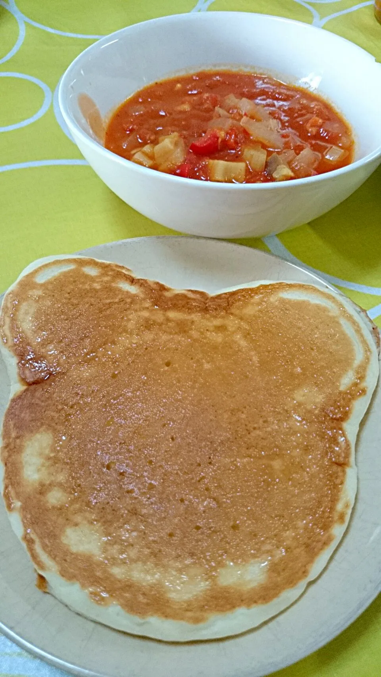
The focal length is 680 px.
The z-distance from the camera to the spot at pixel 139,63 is 36.4 cm.
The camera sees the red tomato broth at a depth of 35.2 cm.
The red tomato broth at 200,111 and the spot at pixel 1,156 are 10.8 cm apart.
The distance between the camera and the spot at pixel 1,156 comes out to 36.1 cm.
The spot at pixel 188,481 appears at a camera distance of 26.2 cm.
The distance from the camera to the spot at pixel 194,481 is 26.2 cm.
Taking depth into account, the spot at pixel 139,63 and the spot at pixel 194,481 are 22.8 cm apart.
